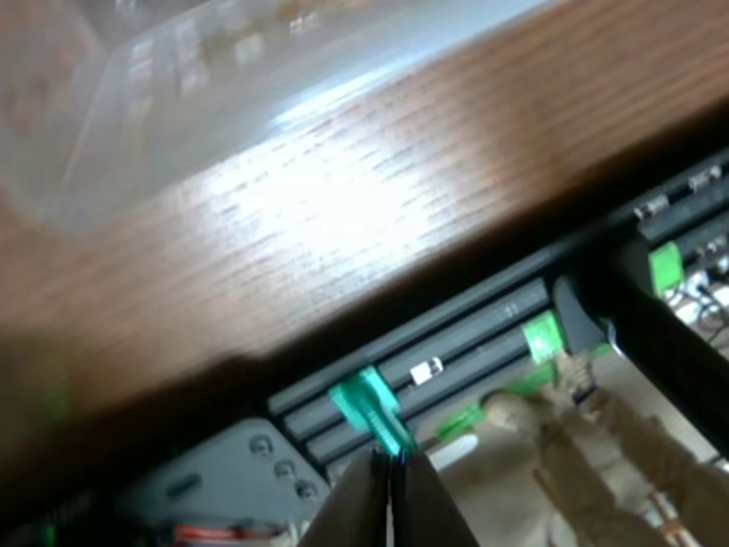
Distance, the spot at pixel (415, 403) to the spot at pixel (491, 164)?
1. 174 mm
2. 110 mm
2.
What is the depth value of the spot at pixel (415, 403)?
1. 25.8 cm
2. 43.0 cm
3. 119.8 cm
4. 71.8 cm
1.
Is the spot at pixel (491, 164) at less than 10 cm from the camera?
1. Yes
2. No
2.
